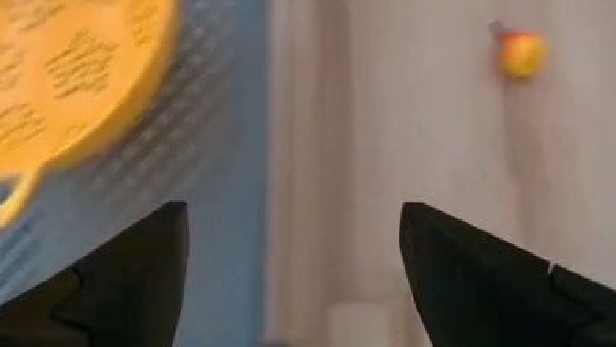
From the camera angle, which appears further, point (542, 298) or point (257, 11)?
point (257, 11)

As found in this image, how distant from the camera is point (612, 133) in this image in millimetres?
378

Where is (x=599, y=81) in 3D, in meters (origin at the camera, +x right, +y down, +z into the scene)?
(0.209, -0.067, 0.387)

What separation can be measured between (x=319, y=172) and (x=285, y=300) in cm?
9.7

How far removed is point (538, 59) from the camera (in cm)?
37.5

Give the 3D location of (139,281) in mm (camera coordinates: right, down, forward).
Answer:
(-25, 16, 73)

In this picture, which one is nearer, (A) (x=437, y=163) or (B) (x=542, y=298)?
(B) (x=542, y=298)

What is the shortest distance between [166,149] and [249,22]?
0.078m

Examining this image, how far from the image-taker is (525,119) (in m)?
0.386

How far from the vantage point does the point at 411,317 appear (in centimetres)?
36.5

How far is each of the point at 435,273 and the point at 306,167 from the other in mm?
302

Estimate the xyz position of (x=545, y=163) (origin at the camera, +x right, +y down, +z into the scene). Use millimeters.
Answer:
(166, -8, 378)

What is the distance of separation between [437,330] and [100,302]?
0.060 metres

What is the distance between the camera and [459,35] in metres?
0.405

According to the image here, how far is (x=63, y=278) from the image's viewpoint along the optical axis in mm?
69

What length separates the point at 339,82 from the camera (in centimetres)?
40.7

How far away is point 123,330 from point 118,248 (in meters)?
0.016

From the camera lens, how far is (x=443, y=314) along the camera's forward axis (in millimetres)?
92

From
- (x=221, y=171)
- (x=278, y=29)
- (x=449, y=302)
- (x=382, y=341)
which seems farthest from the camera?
(x=278, y=29)

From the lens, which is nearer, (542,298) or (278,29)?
(542,298)

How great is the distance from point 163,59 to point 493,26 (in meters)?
0.294

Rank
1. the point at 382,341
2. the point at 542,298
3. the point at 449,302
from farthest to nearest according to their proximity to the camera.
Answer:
the point at 382,341
the point at 449,302
the point at 542,298

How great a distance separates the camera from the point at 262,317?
0.236 meters
